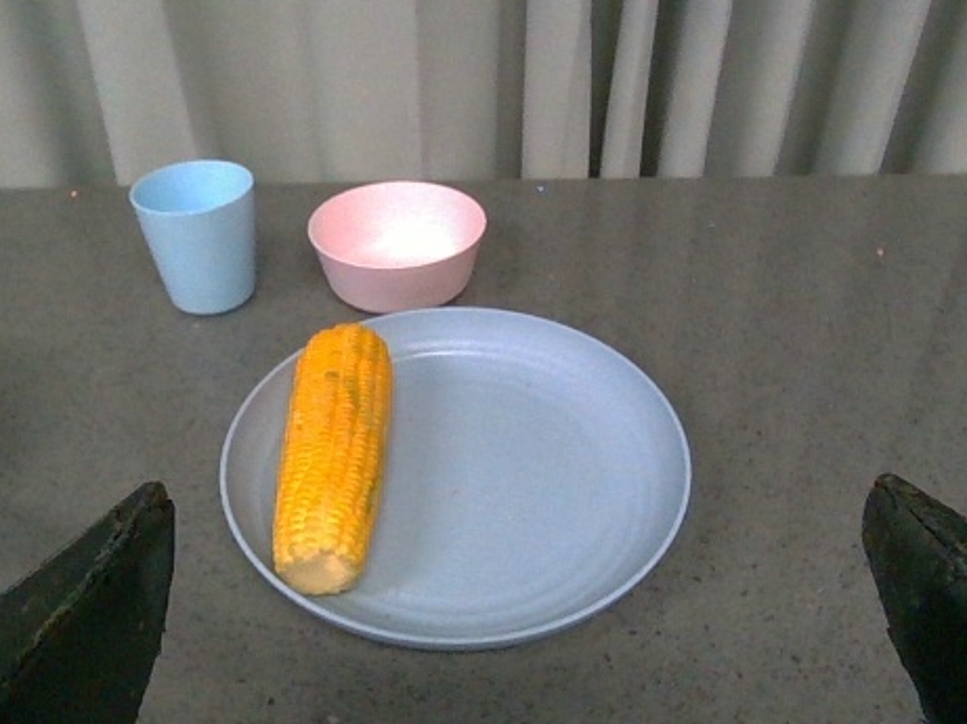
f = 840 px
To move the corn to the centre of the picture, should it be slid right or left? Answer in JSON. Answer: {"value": "right"}
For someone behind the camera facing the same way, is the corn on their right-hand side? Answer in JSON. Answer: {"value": "no"}
